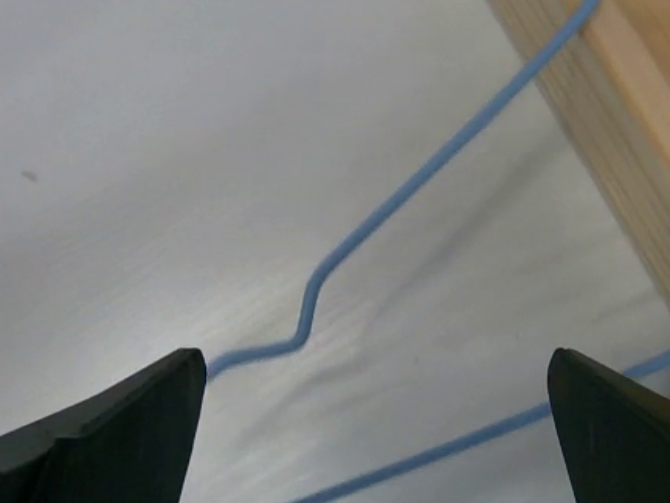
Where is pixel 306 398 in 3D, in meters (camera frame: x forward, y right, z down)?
(0.231, -0.011, 0.056)

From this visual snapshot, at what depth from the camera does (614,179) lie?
215 mm

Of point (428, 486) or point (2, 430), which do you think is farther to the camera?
point (2, 430)

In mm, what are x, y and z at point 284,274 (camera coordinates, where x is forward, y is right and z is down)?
(241, -19, 9)

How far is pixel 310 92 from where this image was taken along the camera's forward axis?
0.834ft

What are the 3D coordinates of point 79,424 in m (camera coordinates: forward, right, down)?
(0.097, -0.040, 0.027)

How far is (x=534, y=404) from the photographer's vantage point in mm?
219

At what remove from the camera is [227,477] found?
230mm

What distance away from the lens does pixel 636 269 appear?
8.82 inches

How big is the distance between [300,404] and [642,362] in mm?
130

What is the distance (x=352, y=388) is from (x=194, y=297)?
7.2cm

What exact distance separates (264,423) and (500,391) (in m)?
0.090

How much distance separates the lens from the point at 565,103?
0.227 m

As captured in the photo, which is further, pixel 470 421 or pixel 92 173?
pixel 92 173

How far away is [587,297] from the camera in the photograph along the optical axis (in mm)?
224

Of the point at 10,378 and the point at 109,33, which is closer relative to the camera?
the point at 10,378

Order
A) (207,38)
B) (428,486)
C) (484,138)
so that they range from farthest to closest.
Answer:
(207,38)
(484,138)
(428,486)

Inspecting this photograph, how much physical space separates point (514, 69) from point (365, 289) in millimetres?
108

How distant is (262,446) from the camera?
0.230 metres

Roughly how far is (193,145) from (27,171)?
7.2cm

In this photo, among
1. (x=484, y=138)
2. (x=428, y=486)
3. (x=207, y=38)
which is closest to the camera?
(x=428, y=486)

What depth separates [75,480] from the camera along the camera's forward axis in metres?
0.088

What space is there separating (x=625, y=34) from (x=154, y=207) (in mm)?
185
